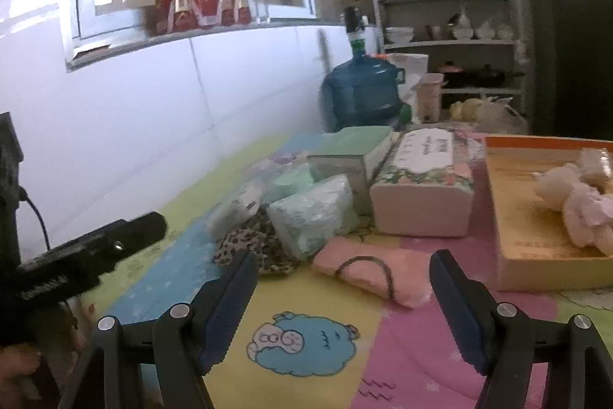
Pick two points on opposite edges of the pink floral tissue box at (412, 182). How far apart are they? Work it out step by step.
Real span ≈ 7.9 cm
Endpoints: (374, 182), (472, 182)
Span in pixels = 472 − 374 = 98 px
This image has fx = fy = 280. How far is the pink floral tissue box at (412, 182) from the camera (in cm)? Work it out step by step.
Depth = focal length × real span ÷ span in pixels = 280 × 7.9 ÷ 98 = 22.6 cm
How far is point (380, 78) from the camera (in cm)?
93.3
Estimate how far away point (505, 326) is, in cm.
6.3
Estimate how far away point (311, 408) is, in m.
0.119
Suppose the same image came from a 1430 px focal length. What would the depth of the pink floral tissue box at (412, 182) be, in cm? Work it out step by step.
Depth = focal length × real span ÷ span in pixels = 1430 × 7.9 ÷ 98 = 115.3 cm
